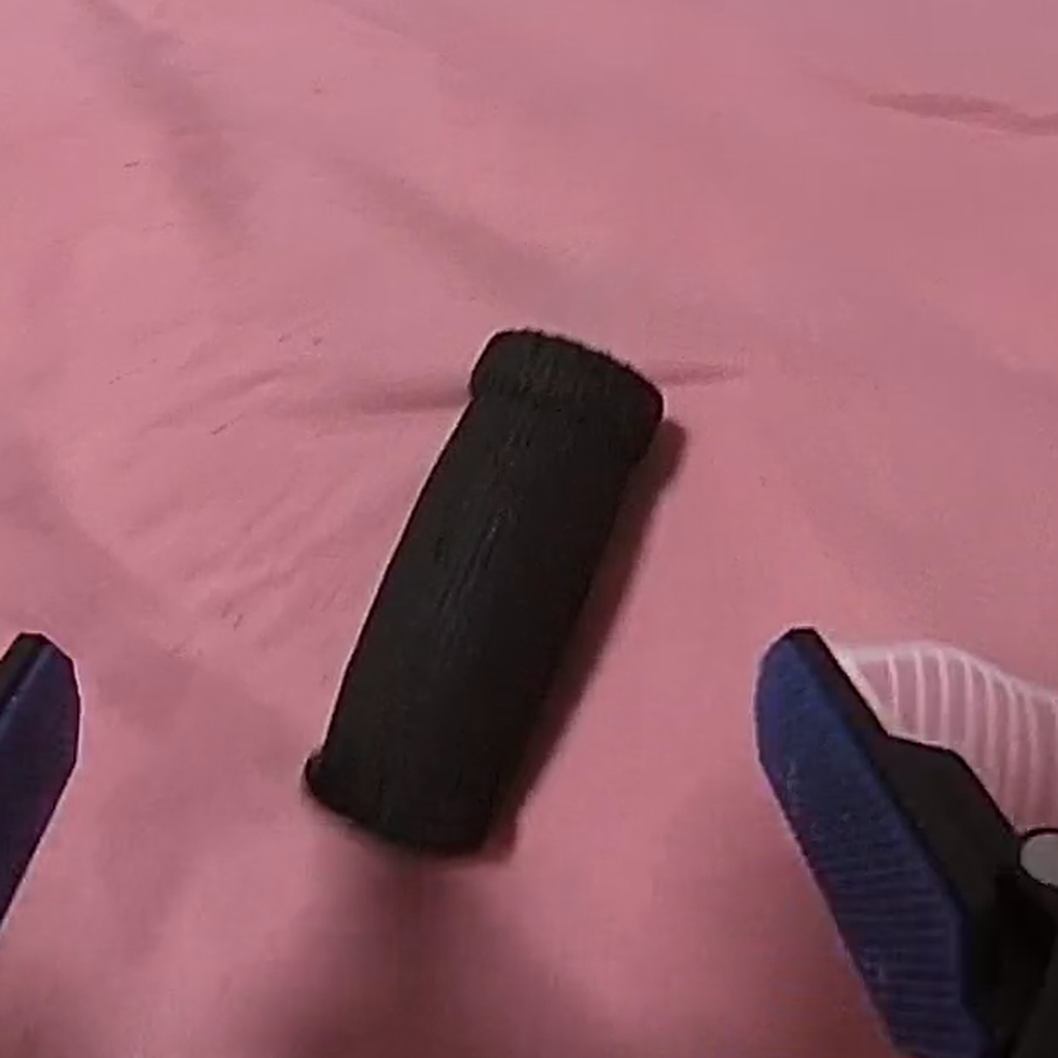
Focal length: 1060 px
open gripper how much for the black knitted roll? 0.033 m
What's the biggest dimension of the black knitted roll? 0.084 m
